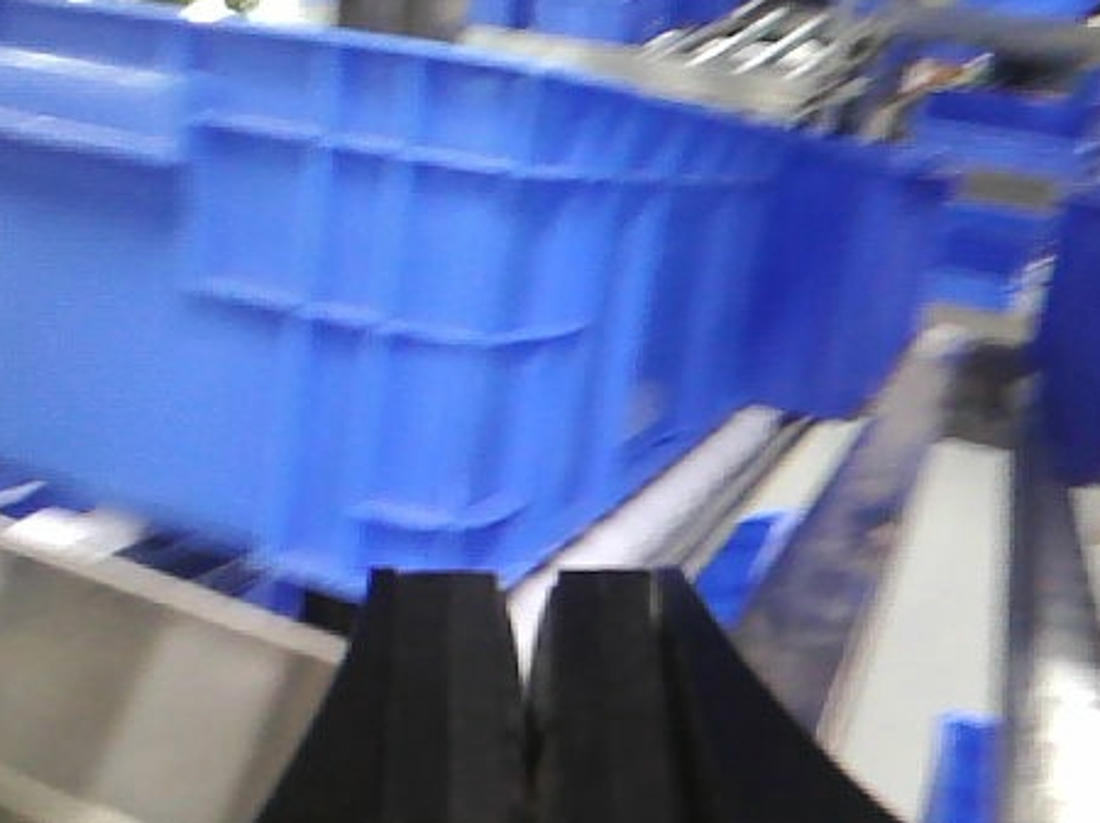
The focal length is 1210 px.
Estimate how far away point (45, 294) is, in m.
0.420
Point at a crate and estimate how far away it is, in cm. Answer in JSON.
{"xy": [343, 301], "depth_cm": 37.5}
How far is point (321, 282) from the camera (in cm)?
37.5
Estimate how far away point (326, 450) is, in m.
0.384
